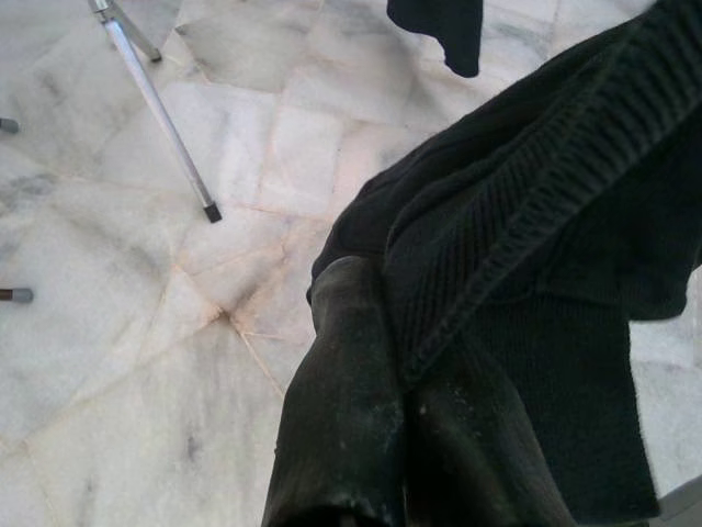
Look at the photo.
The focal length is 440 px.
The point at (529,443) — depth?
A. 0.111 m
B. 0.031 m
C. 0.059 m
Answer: C
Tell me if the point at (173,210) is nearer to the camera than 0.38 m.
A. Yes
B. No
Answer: B
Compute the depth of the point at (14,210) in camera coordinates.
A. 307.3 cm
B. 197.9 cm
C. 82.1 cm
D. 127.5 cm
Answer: C
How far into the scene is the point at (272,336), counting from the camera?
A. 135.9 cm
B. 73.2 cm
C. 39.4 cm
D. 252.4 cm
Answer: B
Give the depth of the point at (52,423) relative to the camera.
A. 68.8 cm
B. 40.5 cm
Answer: A
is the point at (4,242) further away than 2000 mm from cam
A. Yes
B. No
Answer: B
